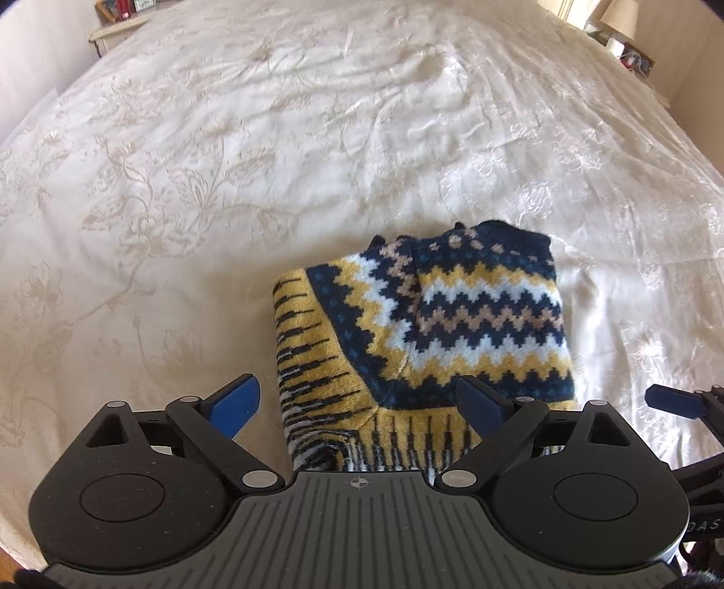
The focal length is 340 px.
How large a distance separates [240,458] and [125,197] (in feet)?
1.169

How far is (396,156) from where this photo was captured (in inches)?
13.88

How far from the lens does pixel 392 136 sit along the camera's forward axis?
368 millimetres

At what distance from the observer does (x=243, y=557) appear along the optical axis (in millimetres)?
39

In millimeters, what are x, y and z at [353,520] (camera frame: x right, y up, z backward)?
(-1, -39, -50)

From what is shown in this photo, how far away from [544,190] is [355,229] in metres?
0.245

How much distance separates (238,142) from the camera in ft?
1.106

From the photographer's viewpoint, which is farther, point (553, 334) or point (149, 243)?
point (149, 243)

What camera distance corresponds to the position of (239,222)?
0.967 ft

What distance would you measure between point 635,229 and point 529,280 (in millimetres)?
252

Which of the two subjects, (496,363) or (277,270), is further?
(277,270)

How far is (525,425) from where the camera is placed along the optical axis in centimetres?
7.9

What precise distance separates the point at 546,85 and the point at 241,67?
1.942 feet

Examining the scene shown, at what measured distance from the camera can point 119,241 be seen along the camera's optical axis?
0.271 m

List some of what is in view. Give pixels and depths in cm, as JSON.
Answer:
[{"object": "cream bedspread", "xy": [271, 158], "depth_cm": 33.2}, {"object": "small knitted sweater", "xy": [434, 326], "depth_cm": 22.5}]

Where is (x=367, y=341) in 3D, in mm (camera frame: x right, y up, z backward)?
(6, -26, -219)

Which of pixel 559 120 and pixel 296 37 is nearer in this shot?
pixel 559 120

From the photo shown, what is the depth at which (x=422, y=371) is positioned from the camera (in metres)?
0.213
